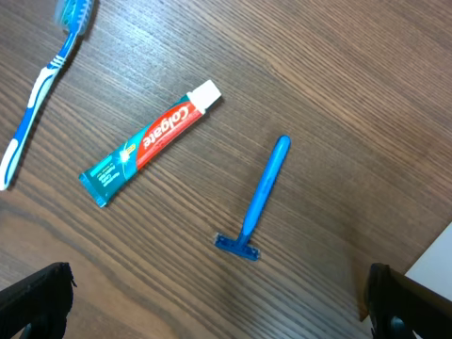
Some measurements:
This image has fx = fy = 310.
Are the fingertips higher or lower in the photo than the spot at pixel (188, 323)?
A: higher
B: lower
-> A: higher
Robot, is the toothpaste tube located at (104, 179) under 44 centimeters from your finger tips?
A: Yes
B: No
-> A: Yes
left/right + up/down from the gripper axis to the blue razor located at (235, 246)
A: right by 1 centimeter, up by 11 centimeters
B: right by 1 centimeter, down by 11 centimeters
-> B: right by 1 centimeter, down by 11 centimeters
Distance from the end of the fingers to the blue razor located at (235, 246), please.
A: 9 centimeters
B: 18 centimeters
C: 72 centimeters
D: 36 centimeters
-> B: 18 centimeters
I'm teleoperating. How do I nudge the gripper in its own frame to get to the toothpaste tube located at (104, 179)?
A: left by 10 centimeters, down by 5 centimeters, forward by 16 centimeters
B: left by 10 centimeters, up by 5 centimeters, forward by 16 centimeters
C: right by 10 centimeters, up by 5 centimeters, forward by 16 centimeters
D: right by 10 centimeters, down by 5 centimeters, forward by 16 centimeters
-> A: left by 10 centimeters, down by 5 centimeters, forward by 16 centimeters
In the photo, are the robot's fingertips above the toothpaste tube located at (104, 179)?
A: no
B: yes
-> A: no
